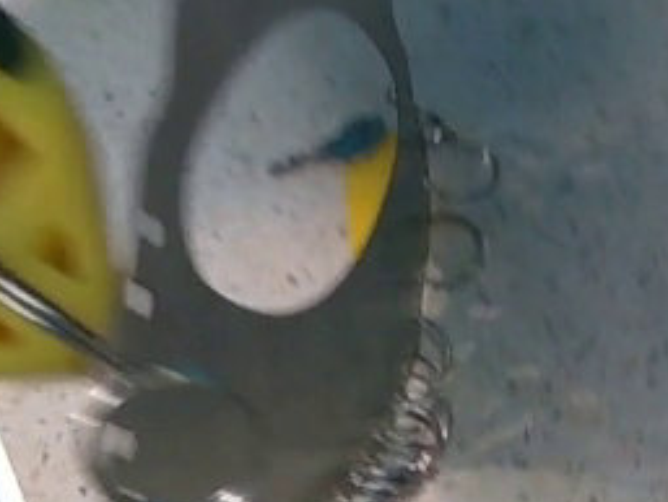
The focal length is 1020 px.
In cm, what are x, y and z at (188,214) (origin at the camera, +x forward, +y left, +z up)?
(32.9, 4.6, 1.1)

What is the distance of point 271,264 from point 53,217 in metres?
0.18

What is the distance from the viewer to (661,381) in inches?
9.54

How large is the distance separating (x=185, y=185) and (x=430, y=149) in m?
0.08

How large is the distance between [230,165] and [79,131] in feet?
0.66

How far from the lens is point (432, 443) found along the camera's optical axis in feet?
0.85

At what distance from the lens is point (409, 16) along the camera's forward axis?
1.060 feet

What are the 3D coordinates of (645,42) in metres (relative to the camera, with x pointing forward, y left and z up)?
(0.284, -0.085, 0.055)

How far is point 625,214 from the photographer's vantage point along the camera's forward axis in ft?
0.87

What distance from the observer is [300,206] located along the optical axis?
311 millimetres

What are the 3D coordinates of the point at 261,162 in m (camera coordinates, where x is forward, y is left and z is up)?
(0.324, 0.022, 0.027)

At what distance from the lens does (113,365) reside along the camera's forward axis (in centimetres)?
12.9

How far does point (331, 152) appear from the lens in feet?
1.03

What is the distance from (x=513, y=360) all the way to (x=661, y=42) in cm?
9.6

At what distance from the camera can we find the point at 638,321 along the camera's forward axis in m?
0.25

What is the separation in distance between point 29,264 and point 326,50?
22.0cm

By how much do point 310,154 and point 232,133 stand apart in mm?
32

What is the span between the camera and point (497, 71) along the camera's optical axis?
11.85 inches
